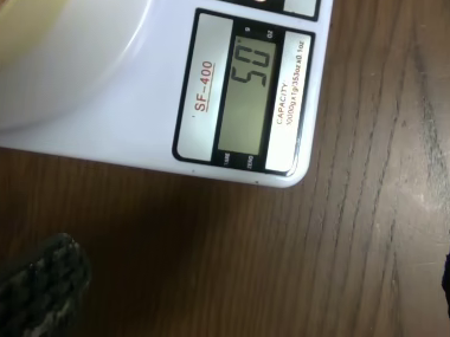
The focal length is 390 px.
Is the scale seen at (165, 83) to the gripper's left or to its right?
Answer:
left
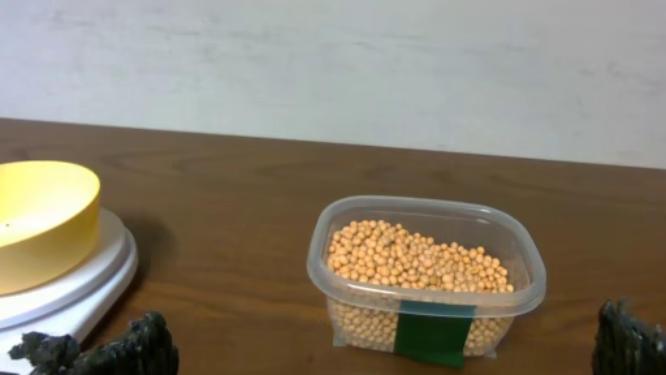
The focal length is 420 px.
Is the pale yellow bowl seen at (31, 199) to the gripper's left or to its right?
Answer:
left
